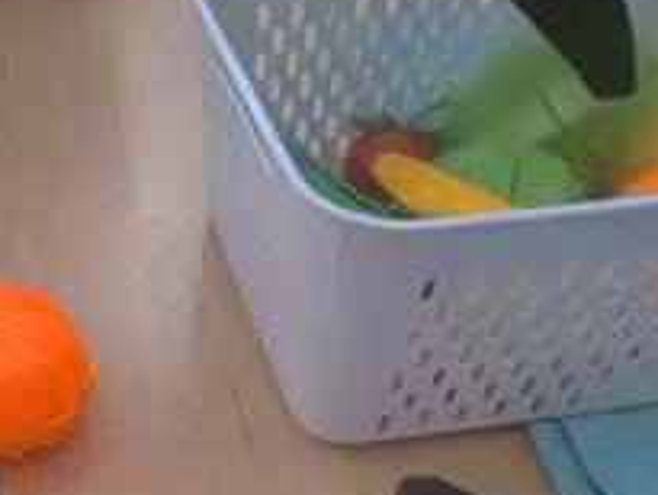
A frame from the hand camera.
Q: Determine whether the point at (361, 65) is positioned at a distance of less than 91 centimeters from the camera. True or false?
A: true
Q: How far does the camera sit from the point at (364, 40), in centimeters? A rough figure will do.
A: approx. 38 centimeters
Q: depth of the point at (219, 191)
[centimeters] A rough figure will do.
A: approx. 35 centimeters
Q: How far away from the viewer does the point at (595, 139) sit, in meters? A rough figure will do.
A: approx. 0.37 meters
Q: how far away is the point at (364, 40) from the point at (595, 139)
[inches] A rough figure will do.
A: approx. 3 inches
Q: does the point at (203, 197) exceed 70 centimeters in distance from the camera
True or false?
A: false
